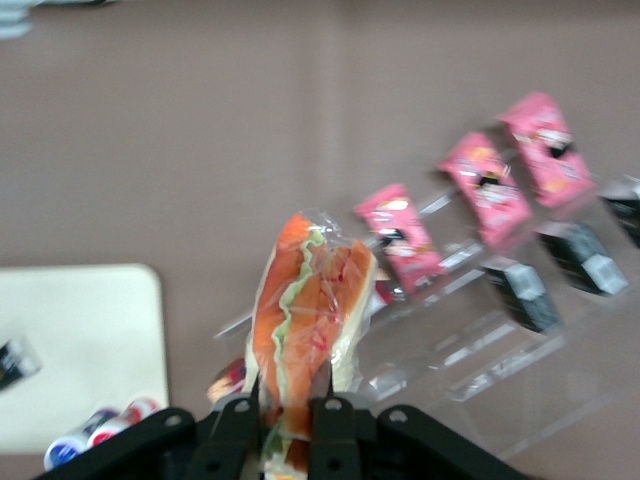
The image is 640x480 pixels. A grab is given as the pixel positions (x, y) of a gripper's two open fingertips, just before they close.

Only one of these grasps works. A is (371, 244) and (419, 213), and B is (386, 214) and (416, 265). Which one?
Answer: A

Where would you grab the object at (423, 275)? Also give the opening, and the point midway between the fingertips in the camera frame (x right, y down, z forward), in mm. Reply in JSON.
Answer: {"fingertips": [[376, 253], [426, 223]], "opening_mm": 72, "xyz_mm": [95, -3, 479]}

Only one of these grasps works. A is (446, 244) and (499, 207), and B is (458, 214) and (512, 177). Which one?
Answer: B

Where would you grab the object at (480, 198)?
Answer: [[452, 211], [510, 167]]

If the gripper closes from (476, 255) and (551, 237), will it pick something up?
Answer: No

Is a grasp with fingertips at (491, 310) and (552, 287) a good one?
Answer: Yes

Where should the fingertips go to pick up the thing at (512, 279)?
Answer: [[495, 305], [541, 280]]

